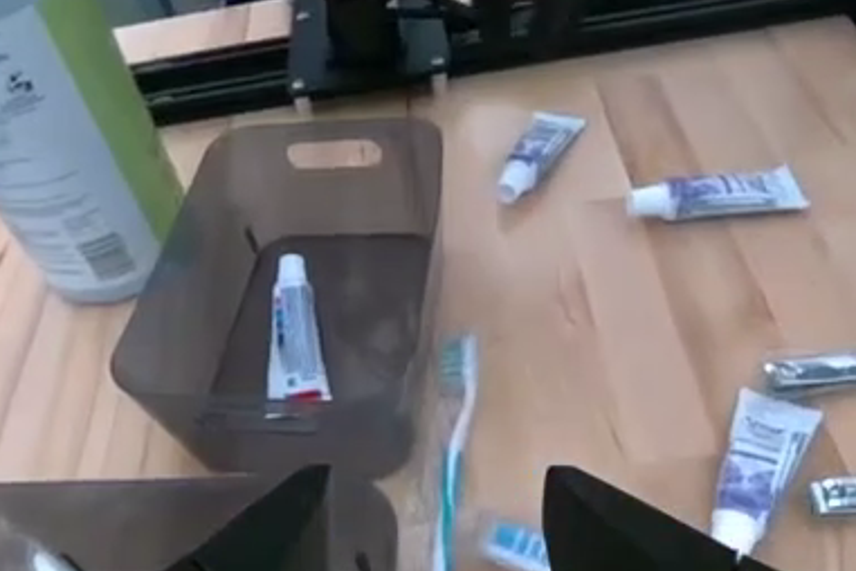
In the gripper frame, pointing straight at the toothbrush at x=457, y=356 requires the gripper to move down.
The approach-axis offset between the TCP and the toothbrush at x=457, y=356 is 27.7 centimeters.
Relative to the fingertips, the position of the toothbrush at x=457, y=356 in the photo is higher.
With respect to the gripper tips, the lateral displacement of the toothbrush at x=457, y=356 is 3.2 centimeters right.
